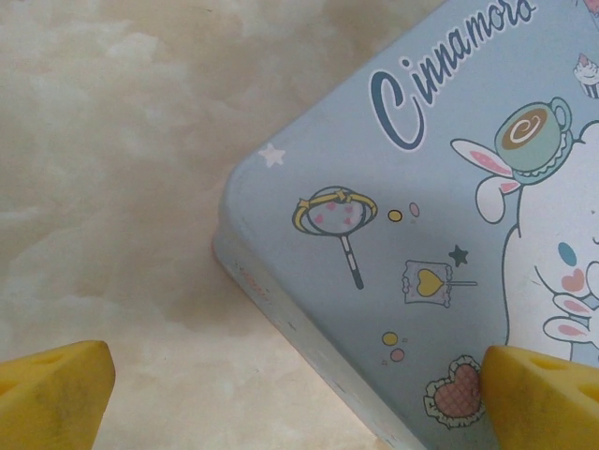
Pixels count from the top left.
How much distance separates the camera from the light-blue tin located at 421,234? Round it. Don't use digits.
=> ten centimetres
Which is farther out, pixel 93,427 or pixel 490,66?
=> pixel 490,66
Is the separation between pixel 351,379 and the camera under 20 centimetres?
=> yep
